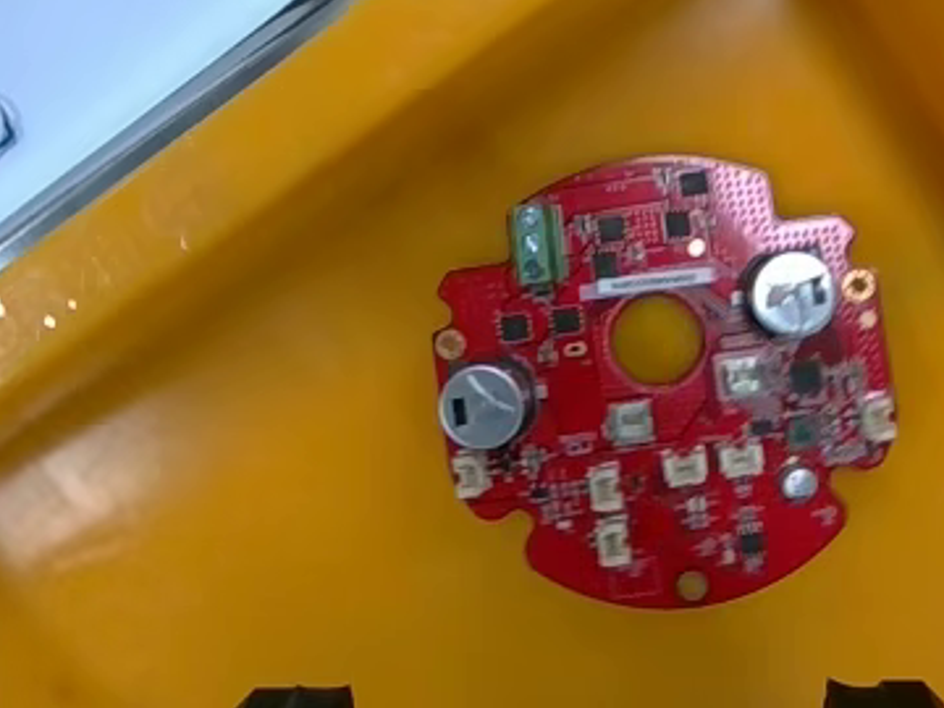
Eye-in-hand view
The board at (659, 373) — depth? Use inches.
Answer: Depth: 8.4 in.
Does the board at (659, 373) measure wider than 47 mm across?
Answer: Yes
